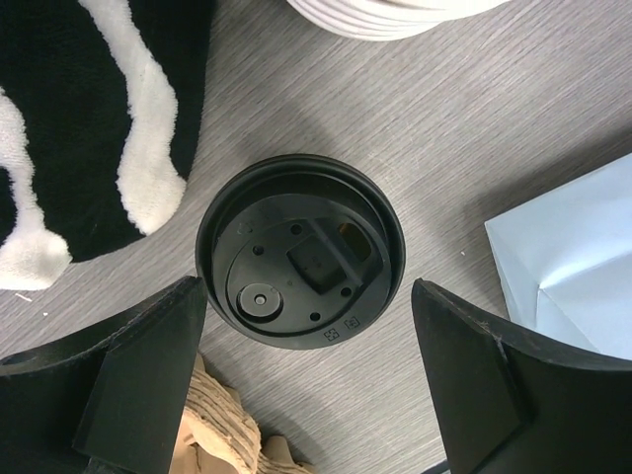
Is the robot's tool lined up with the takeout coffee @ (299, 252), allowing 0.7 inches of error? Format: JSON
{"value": true}

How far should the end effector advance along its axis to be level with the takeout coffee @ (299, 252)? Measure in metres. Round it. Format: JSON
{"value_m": 0.01}

